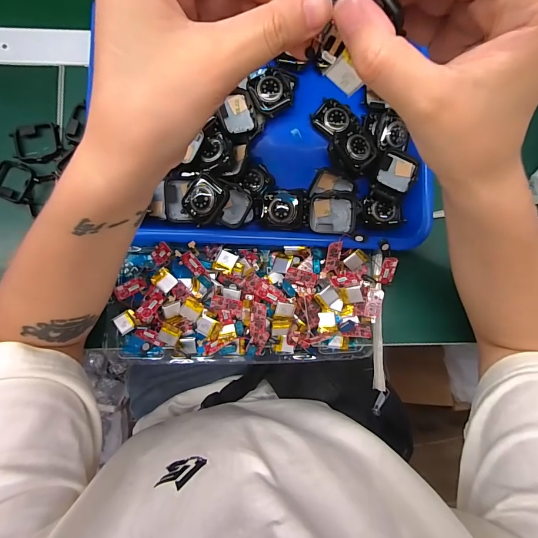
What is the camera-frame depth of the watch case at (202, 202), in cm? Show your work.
Opposite edges: (218, 181), (192, 221)
True size parallel to the image plane ≈ 4.3 cm
Size in pixels = √((218 - 192)² + (221 - 181)²) = 48 px
Focal length ≈ 330 px
Depth = focal length × true size / size in pixels = 330 × 4.3 / 48 = 29.6 cm
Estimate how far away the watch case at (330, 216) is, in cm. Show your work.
Opposite edges: (308, 213), (357, 213)
True size parallel to the image plane ≈ 4.5 cm
Size in pixels = 357 - 308 = 49 px
Depth = focal length × true size / size in pixels = 330 × 4.5 / 49 = 30.3 cm
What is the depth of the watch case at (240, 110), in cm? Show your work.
Opposite edges: (236, 90), (236, 135)
True size parallel to the image plane ≈ 4.3 cm
Size in pixels = 135 - 90 = 45 px
Depth = focal length × true size / size in pixels = 330 × 4.3 / 45 = 31.5 cm
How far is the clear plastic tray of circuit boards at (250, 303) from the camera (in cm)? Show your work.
Opposite edges: (109, 303), (381, 303)
True size parallel to the image plane ≈ 26.3 cm
Size in pixels = 381 - 109 = 272 px
Depth = focal length × true size / size in pixels = 330 × 26.3 / 272 = 31.9 cm
